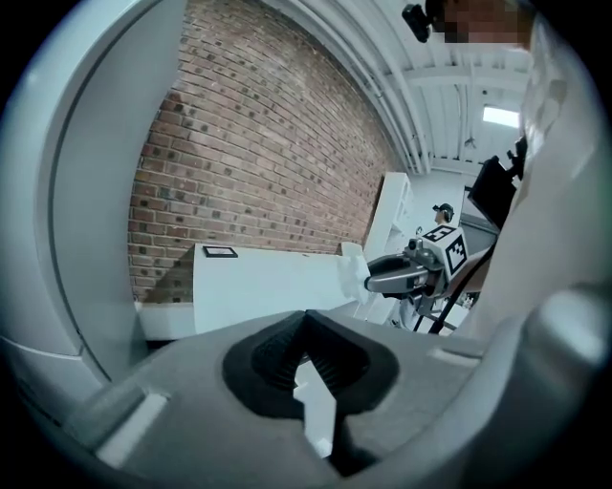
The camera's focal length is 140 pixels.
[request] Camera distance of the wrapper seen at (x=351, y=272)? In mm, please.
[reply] About 221 mm.
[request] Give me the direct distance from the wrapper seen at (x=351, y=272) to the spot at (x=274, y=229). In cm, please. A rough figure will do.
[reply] About 82 cm.
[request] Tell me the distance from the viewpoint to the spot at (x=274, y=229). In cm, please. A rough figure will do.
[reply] About 98 cm.
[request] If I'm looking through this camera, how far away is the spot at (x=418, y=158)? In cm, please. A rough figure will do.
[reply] About 190 cm.
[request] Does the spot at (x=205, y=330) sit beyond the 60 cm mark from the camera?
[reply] No.
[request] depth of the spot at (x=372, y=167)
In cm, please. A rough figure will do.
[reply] About 157 cm.
